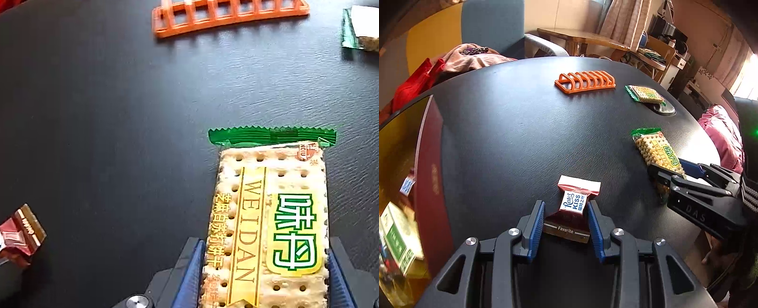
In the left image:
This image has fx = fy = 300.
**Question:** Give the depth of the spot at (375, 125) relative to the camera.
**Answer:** Around 0.159 metres.

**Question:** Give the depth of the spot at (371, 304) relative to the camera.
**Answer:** Around 0.065 metres.

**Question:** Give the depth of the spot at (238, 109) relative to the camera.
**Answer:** Around 0.184 metres.

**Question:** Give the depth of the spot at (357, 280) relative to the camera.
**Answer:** Around 0.077 metres.

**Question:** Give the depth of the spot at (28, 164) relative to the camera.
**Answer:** Around 0.192 metres.

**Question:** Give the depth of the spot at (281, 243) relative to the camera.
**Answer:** Around 0.104 metres.

